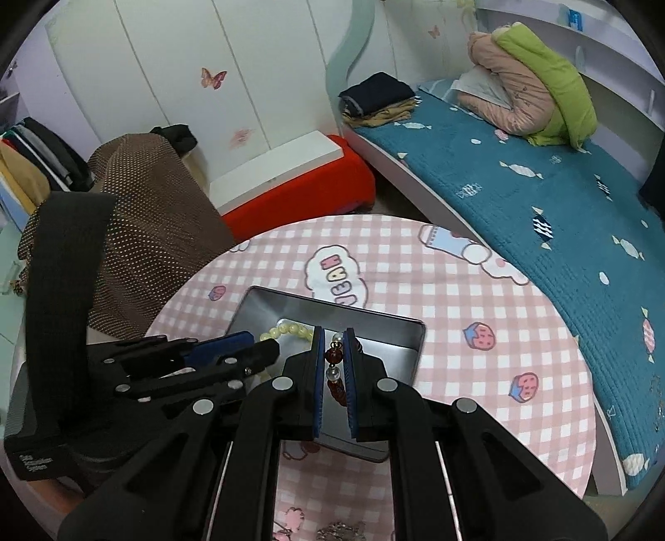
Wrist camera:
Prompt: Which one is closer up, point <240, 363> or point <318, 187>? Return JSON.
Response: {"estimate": "point <240, 363>"}

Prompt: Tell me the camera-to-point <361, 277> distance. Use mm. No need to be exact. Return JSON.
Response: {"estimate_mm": 267}

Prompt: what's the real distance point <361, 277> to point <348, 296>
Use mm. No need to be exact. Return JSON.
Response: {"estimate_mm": 25}

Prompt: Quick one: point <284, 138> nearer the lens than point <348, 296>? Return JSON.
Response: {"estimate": false}

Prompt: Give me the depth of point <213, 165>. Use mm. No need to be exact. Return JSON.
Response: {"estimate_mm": 1133}

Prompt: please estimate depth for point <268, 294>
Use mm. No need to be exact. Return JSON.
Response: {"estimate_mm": 208}

